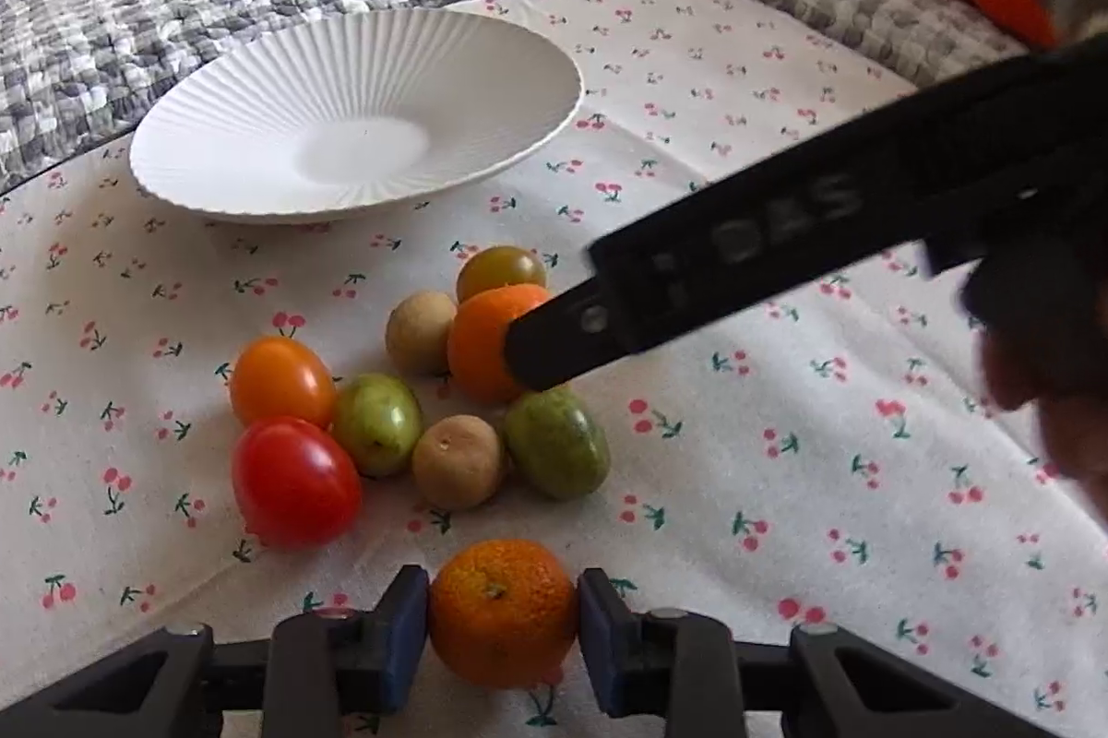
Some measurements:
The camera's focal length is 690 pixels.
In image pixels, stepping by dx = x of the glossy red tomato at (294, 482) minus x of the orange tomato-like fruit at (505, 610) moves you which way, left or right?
left
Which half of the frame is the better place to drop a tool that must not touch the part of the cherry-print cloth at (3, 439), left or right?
right
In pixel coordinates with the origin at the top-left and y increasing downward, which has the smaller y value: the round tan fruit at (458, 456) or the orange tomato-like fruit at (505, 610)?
the round tan fruit
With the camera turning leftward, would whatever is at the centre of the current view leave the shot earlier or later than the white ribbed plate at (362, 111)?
earlier
